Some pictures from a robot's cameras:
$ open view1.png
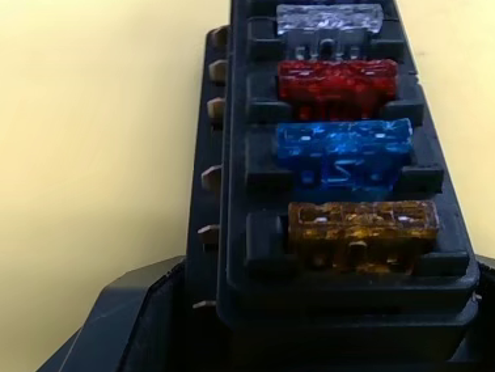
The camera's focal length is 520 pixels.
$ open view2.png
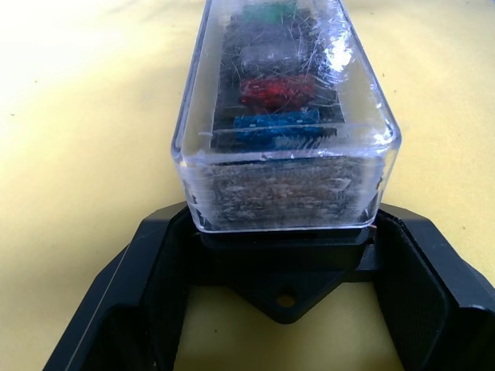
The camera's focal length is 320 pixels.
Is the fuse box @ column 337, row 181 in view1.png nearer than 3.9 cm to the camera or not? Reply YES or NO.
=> NO
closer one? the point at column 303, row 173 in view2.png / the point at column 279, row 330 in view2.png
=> the point at column 303, row 173 in view2.png
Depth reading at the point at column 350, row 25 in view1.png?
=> 10.8 cm
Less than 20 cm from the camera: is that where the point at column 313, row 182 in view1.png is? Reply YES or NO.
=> YES
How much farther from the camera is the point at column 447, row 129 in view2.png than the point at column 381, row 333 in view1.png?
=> 5.7 cm
